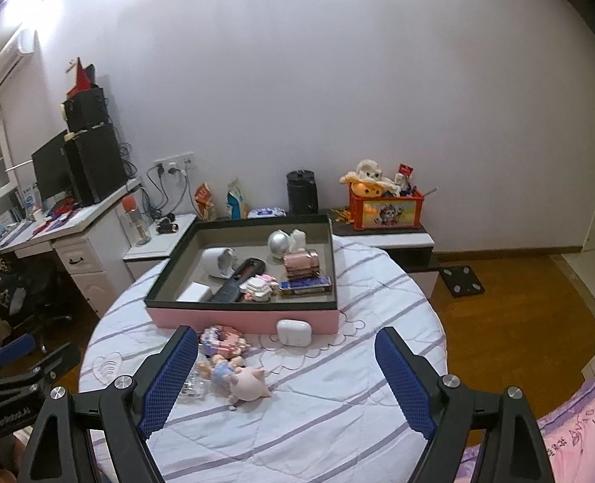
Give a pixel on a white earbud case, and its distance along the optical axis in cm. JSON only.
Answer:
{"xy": [293, 331], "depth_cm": 29.5}

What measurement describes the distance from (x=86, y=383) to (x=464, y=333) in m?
1.419

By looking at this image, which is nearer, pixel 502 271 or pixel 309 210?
pixel 309 210

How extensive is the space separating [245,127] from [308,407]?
118.1 cm

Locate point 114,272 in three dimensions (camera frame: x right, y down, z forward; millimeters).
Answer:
(-868, 129, 989)

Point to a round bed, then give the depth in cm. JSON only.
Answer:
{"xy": [289, 454], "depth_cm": 18.8}

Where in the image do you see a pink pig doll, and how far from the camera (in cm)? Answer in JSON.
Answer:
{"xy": [248, 384], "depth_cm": 23.4}

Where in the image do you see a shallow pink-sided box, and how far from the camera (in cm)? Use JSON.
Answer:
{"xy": [248, 315], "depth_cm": 31.3}

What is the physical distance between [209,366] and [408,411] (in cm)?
24.4

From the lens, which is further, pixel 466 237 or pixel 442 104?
pixel 466 237

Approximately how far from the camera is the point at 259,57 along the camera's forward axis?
0.945 meters

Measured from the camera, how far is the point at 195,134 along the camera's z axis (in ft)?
3.723

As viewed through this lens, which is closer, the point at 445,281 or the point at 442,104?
the point at 442,104

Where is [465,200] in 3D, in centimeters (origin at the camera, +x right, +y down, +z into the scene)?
(99.9, -26.4, 127.7)

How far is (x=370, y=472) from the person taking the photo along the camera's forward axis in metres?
0.162

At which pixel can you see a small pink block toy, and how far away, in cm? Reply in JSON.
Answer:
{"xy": [223, 341], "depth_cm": 31.1}

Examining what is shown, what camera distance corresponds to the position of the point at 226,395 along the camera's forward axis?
0.253m

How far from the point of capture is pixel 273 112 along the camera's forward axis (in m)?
1.092

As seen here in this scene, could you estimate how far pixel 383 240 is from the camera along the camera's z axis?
1058mm

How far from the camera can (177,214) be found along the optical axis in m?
1.358

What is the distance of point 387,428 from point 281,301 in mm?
237

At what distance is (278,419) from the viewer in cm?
22.5
